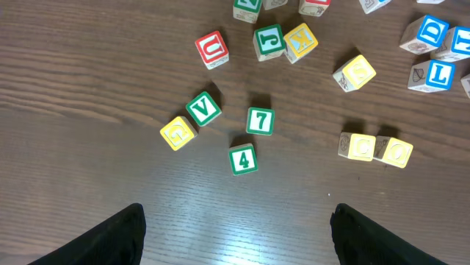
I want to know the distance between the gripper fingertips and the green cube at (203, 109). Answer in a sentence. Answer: Distance is 19.5 cm.
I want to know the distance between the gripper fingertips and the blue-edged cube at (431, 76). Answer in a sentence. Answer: Distance is 30.8 cm.
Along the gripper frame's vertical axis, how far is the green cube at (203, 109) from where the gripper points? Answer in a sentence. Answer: Go 2.5 cm down.
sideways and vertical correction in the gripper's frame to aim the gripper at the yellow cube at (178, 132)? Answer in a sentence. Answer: Shift 6.7 cm left and 5.0 cm down.
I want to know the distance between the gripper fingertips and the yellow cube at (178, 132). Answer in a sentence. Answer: Distance is 19.7 cm.
